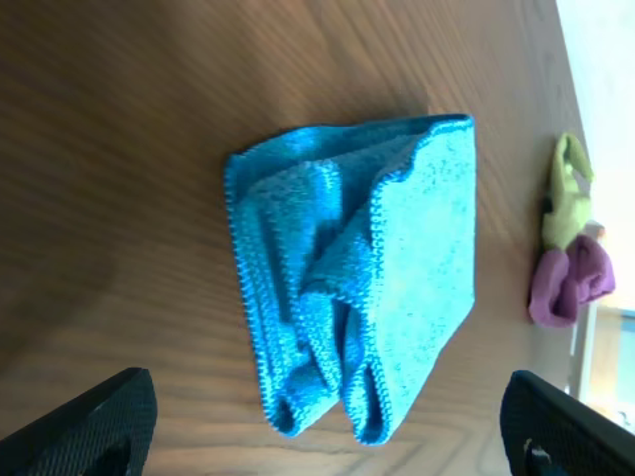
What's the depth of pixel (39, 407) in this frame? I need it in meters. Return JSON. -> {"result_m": 0.112}
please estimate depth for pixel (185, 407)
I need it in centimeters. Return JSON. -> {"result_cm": 14.8}
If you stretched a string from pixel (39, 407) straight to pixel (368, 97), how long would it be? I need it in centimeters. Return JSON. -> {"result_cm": 18.9}
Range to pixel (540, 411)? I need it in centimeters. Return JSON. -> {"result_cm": 7.8}
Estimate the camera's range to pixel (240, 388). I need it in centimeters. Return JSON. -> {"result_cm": 16.7}
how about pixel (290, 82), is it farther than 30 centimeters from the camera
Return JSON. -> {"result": false}
